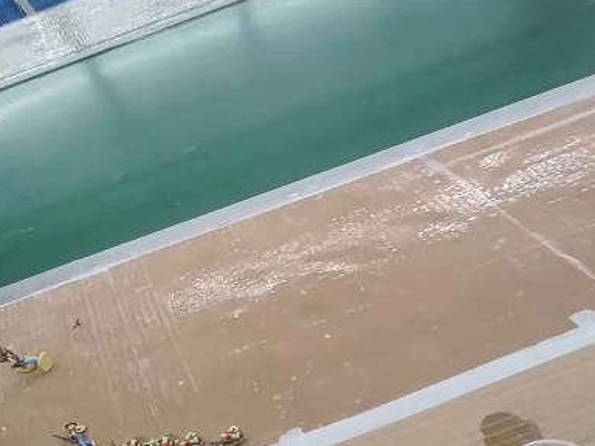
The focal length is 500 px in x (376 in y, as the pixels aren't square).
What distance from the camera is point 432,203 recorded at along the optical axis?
1.337ft

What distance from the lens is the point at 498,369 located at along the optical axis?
27.6 cm

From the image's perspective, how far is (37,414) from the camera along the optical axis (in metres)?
0.30

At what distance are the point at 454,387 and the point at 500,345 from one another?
47mm

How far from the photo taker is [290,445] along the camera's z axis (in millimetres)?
249

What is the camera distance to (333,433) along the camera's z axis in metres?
0.25

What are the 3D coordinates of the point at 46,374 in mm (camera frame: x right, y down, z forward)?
(-185, 143, 326)

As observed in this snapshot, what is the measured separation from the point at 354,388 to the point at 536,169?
0.27 metres

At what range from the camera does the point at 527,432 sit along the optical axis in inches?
9.48

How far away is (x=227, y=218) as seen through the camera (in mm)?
438

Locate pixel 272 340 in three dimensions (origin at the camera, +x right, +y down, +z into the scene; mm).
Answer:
(-16, 102, 317)

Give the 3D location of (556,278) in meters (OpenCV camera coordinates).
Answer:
(0.163, 0.048, 0.328)

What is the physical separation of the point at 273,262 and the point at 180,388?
14.4cm

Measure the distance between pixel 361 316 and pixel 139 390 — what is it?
16.4 cm

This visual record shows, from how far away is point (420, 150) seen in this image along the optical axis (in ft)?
1.55

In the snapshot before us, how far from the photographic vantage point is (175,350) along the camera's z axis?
1.061ft
